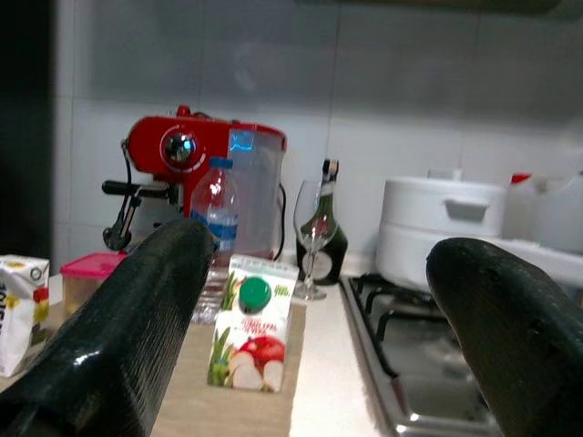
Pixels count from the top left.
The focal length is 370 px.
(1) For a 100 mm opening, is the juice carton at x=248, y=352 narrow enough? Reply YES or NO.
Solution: YES
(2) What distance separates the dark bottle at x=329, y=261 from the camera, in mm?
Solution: I'd estimate 670 mm.
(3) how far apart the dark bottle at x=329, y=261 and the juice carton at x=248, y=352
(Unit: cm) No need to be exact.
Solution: About 36 cm.
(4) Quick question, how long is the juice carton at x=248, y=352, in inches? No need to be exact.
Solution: Probably 5 in.
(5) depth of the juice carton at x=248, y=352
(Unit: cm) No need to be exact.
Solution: It's 33 cm away.
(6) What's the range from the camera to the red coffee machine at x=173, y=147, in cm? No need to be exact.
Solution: The red coffee machine at x=173, y=147 sits about 57 cm away.
